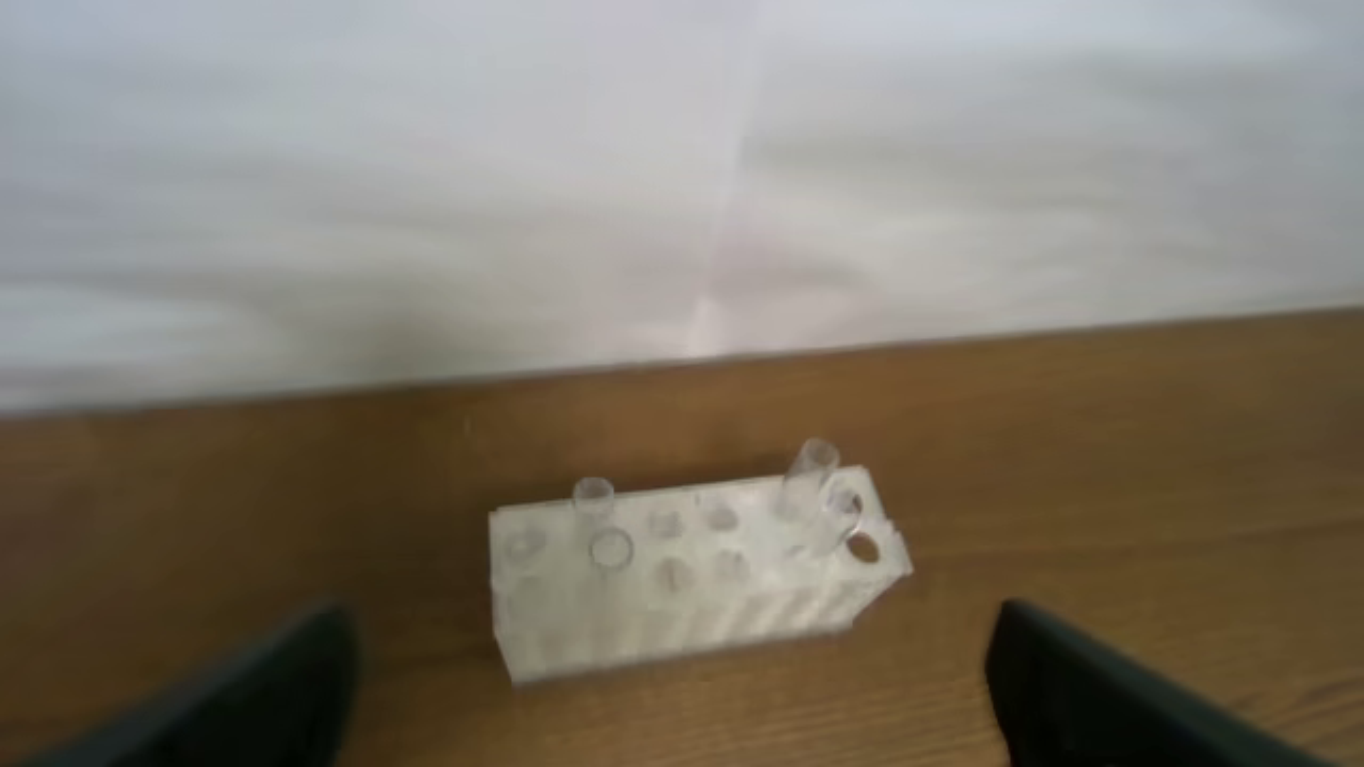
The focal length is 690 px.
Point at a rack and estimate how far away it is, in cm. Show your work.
Pixel: (693, 580)
Edges: (490, 592), (892, 523)
Size in pixels = sqrt((892 - 490)^2 + (592 - 523)^2) = 408 px
Real size ≈ 18.2 cm
Depth = focal length * real size / size in pixels = 690 * 18.2 / 408 = 30.8 cm
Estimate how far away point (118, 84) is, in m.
0.263
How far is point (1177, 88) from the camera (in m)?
0.354
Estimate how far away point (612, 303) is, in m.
0.419
